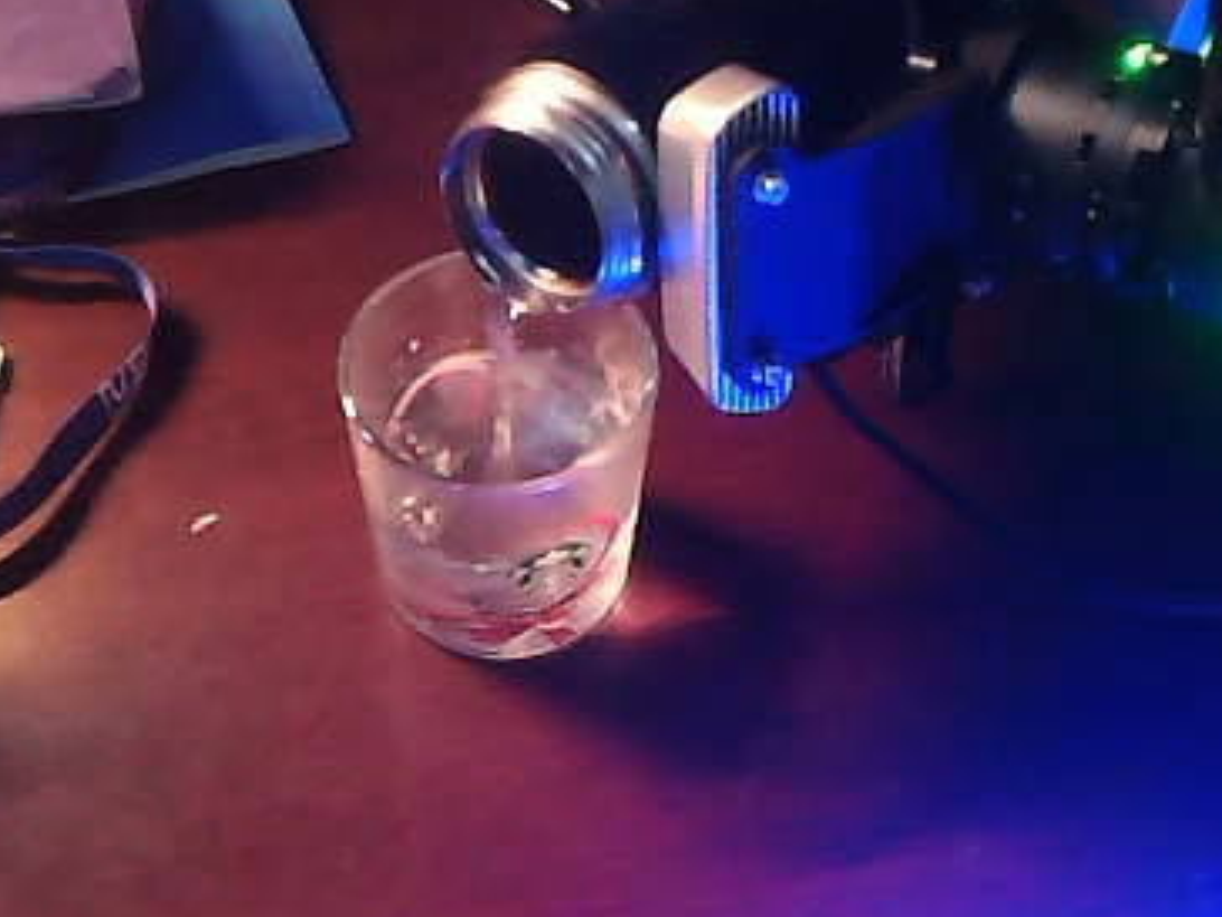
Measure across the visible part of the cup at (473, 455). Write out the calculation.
Real size ~ 7.4 cm
Edges: (351, 437), (640, 480)
Size in pixels = sqrt((640 - 351)**2 + (480 - 437)**2) = 292 px
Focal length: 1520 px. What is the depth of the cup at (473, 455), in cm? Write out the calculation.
Depth = focal length * real size / size in pixels = 1520 * 7.4 / 292 = 38.5 cm
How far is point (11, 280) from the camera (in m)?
0.49
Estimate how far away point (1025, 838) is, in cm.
42.0
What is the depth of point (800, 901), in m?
0.40
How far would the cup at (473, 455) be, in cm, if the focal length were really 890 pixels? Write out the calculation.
Depth = focal length * real size / size in pixels = 890 * 7.4 / 292 = 22.6 cm
